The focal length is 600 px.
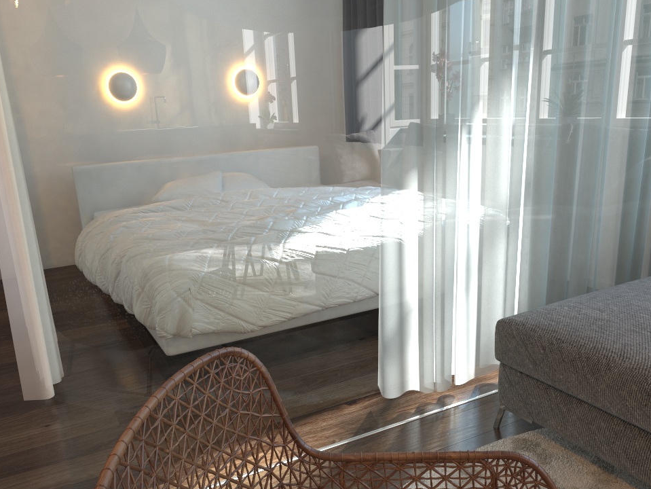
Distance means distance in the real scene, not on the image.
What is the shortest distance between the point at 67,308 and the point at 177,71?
0.65 metres

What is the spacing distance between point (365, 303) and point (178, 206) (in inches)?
26.7

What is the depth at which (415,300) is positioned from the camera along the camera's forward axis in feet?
6.58

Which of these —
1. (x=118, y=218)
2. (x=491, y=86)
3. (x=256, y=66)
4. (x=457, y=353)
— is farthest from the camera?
(x=457, y=353)

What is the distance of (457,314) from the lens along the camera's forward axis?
211cm

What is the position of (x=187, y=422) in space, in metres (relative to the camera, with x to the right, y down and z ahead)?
(-0.21, 0.27, 0.90)

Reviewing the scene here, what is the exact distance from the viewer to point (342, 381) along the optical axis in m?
1.92

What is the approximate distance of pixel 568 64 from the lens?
213cm

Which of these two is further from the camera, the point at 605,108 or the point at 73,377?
the point at 605,108

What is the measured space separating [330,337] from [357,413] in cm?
30

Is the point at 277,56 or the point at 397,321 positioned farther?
the point at 397,321

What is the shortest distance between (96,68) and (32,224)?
394 millimetres

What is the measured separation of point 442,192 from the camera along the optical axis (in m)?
1.98

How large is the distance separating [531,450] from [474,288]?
57cm

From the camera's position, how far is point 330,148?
1.75m

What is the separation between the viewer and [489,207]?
2.08 meters

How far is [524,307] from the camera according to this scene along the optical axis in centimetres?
226

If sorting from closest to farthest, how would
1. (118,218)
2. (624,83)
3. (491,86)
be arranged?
1. (118,218)
2. (491,86)
3. (624,83)

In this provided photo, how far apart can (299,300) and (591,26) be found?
4.61ft

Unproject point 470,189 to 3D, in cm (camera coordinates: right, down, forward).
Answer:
(49, -18, 203)

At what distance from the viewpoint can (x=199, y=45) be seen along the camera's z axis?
153cm

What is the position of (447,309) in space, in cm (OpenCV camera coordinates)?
(42, 23, 208)

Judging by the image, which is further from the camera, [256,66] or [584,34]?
[584,34]
